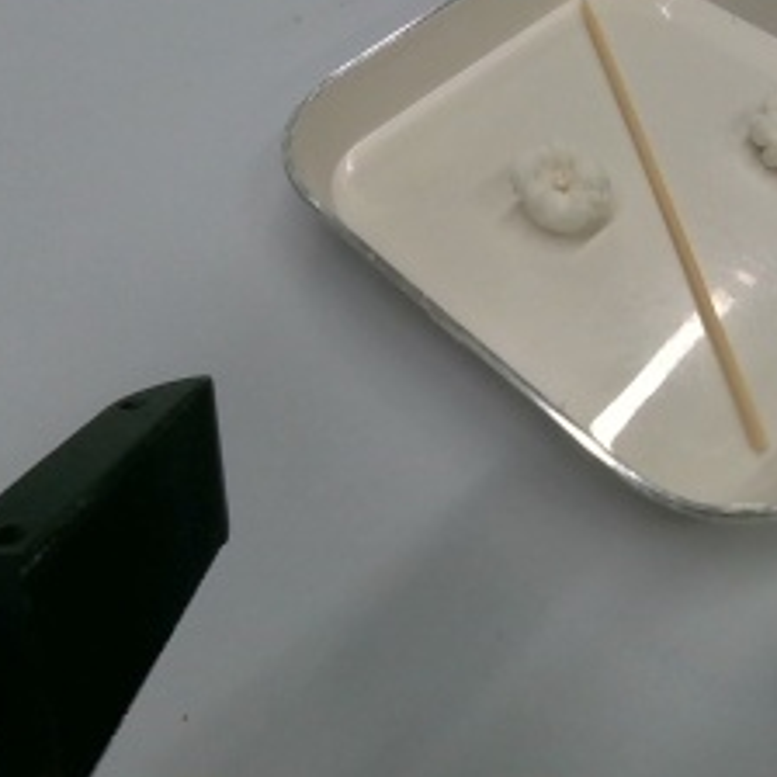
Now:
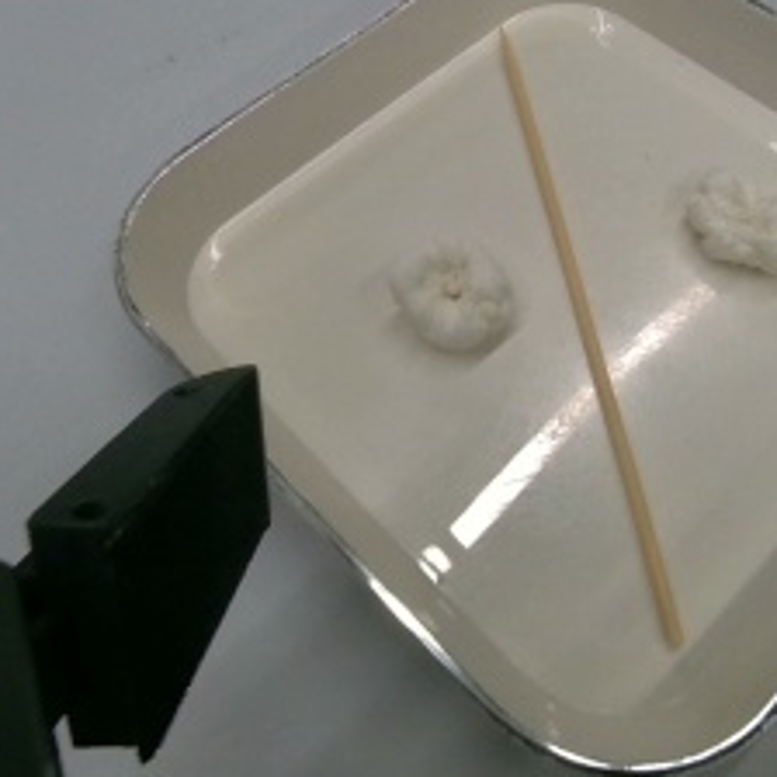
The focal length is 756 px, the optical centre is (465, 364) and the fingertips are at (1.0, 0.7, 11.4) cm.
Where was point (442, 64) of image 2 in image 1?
[534, 21]
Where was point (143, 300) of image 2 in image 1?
[311, 184]
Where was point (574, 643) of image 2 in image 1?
[678, 451]
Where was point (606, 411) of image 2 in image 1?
[692, 280]
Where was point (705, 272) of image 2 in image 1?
[767, 178]
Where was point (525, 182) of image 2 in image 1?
[610, 111]
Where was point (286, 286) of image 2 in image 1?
[415, 189]
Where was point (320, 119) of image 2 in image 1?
[437, 59]
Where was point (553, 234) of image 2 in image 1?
[637, 149]
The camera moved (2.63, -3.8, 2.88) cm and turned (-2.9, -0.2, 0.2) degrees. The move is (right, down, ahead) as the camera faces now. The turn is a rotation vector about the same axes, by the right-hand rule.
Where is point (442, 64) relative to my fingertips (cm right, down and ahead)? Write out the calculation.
Match in image 1: (534, 21)
Lens distortion: small
Without the rotation = (534, 21) rotated by (2.9, 0.2, -0.2) degrees = (537, -27)
Shift in x = 537 - 442 = 95 px
Pixels from centre = 537 - 465 = 72 px
Depth = (focal length × move right - pixels from centre × move ahead) / shift = (756 × 2.63 - 72 × 2.88) / 95 = (1988.28 - 207.36) / 95 = 1780.92 / 95 = 18.7 cm
Right of the camera = (x - centre x) × depth / focal length = (442 - 465) × 18.7 / 756 = -0.6 cm
Down from the camera = (y - centre y) × depth / focal length = (64 - 364) × 18.7 / 756 = -7.4 cm
From the fingertips = (right, down, depth) - fingertips = (-0.6, -7.4, 18.7) - (1.0, 0.7, 11.4) = (-1.6, -8.1, 7.3) cm
Would closing now pinch that exact spot? no
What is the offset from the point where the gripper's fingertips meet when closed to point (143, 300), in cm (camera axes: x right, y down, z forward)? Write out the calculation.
Match in image 1: (311, 184)
Lens distortion: small
Without the rotation = (311, 184) rotated by (2.9, 0.2, -0.2) degrees = (311, 144)
Shift in x = 311 - 143 = 168 px
Pixels from centre = 311 - 465 = -154 px
Depth = (focal length × move right - pixels from centre × move ahead) / shift = (756 × 2.63 - (-154) × 2.88) / 168 = (1988.28 - (-443.52)) / 168 = 2431.8 / 168 = 14.5 cm
Right of the camera = (x - centre x) × depth / focal length = (143 - 465) × 14.5 / 756 = -6.2 cm
Down from the camera = (y - centre y) × depth / focal length = (300 - 364) × 14.5 / 756 = -1.2 cm
From the fingertips = (right, down, depth) - fingertips = (-6.2, -1.2, 14.5) - (1.0, 0.7, 11.4) = (-7.2, -1.9, 3.1) cm
Would closing now pinch that exact spot? no
